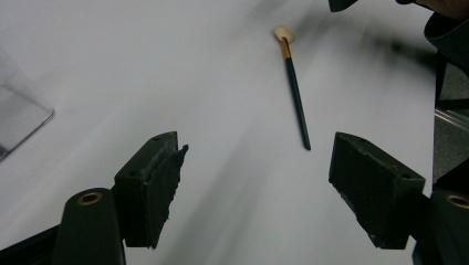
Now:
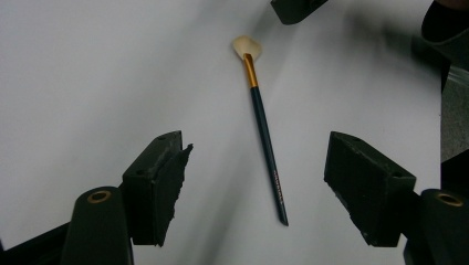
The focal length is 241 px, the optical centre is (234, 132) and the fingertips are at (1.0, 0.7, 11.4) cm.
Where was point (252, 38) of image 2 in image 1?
[289, 28]
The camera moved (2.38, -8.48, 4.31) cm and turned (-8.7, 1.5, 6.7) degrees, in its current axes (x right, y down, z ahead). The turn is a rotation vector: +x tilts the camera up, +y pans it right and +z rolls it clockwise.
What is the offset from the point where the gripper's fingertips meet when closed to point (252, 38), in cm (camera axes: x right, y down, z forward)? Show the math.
Same point in image 1: (289, 28)
Lens distortion: small
Without the rotation = (289, 28) rotated by (8.7, -1.5, -6.7) degrees = (271, -24)
Disparity in y = -24 - 38 = -62 px
Pixels from centre = -24 - 132 = -156 px
Depth = (focal length * move down - pixels from centre * move ahead) / disparity = (241 * (-8.48) - (-156) * 4.31) / (-62) = (-2043.68 - (-672.36)) / (-62) = -1371.32 / (-62) = 22.1 cm
Right of the camera = (x - centre x) * depth / focal length = (252 - 234) * 22.1 / 241 = 1.7 cm
Down from the camera = (y - centre y) * depth / focal length = (38 - 132) * 22.1 / 241 = -8.6 cm
From the fingertips = (right, down, depth) - fingertips = (1.7, -8.6, 22.1) - (1.0, 0.7, 11.4) = (0.7, -9.3, 10.7) cm
Is that point where the fingertips would close? no
